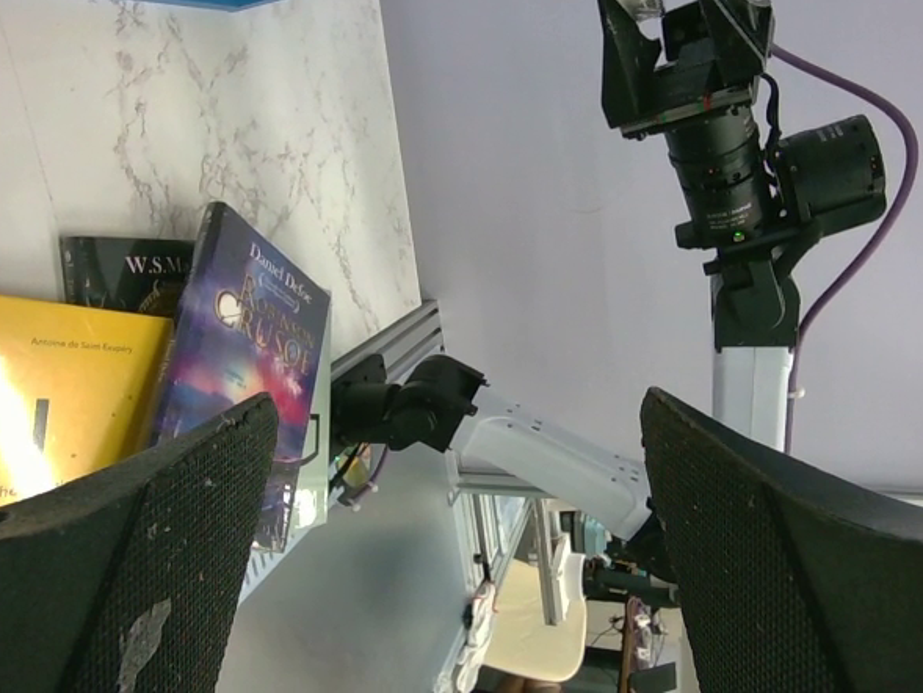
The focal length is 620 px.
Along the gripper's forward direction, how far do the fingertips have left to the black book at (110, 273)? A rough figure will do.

about 18 cm

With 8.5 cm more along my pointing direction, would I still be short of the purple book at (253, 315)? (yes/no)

yes

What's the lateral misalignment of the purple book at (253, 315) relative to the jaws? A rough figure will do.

left by 15 cm

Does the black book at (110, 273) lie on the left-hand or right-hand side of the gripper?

left

